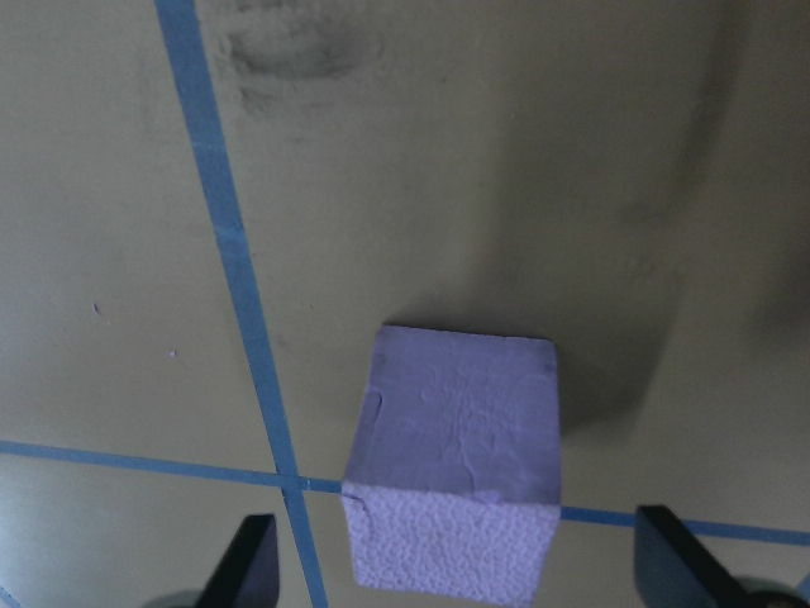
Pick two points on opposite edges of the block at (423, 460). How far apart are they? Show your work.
Physical size ≈ 5.5 cm
Edge pixels: (351, 451), (559, 477)
Size in the image = √((559 - 351)² + (477 - 451)²) = 210 px
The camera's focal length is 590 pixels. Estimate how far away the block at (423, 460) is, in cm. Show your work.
Depth = focal length × physical size / size in the image = 590 × 5.5 / 210 = 15.5 cm
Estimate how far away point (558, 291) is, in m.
0.18
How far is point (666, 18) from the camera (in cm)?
12.8
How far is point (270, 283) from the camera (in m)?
0.19
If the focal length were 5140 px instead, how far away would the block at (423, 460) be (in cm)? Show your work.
Depth = focal length × physical size / size in the image = 5140 × 5.5 / 210 = 134.6 cm
